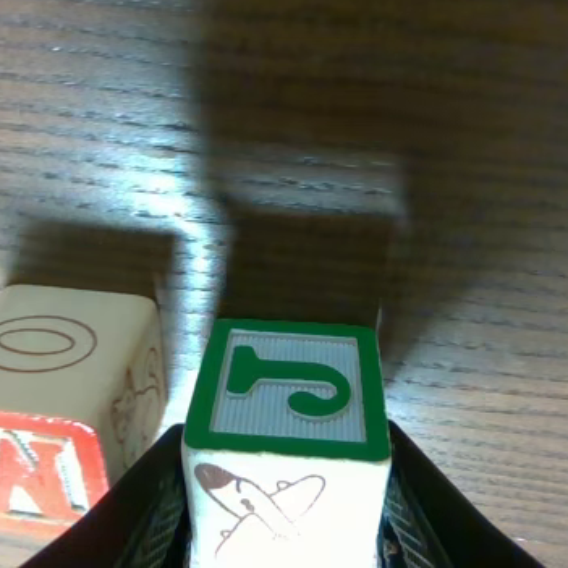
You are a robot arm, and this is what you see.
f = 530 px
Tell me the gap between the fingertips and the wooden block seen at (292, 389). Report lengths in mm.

About 23 mm

